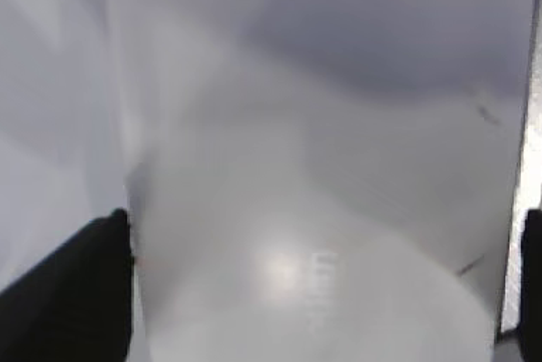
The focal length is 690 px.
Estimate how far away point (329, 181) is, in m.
0.109
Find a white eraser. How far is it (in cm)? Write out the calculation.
Position in the image: (314, 156)
Edge pixels: (130, 179), (513, 179)
Apparent span = 513 - 130 = 383 px
Physical span ≈ 6.0 cm
Depth = focal length × physical span / apparent span = 690 × 6.0 / 383 = 10.8 cm
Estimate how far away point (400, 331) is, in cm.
12.0
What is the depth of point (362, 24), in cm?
10.1
